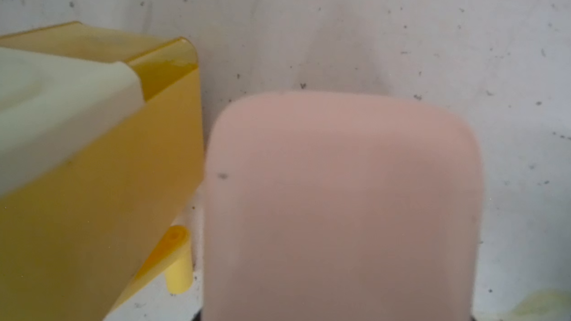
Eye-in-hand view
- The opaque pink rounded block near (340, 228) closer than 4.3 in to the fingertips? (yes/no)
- Yes
